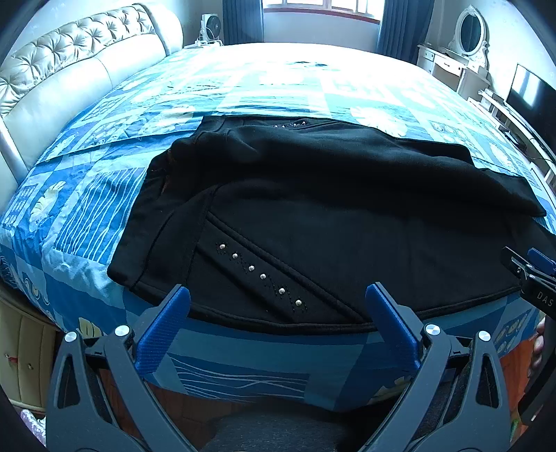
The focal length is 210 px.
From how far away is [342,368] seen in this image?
0.155 metres

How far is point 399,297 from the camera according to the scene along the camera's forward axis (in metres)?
0.138

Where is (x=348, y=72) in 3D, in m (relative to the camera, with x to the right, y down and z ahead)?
(0.240, -0.519, 0.566)

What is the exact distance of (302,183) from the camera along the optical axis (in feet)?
0.643

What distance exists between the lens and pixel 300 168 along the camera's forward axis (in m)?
0.201

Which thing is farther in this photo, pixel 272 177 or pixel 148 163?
pixel 148 163

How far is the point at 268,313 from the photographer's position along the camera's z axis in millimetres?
135

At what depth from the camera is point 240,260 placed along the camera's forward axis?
156mm

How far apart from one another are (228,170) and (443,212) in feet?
0.774

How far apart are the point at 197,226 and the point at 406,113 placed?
50.1 centimetres

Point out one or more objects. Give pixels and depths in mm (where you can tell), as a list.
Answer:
- padded cream headboard [63, 70]
- blue patterned bedspread [104, 216]: 213 mm

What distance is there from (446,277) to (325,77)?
594mm

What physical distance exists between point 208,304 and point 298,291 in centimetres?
6.4

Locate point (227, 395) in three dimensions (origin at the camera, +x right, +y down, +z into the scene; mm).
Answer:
(-58, 193, 182)

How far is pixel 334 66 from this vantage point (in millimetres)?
610

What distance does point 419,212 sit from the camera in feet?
0.605

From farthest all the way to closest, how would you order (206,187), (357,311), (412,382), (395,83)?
(395,83) > (206,187) > (357,311) > (412,382)

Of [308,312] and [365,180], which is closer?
[308,312]
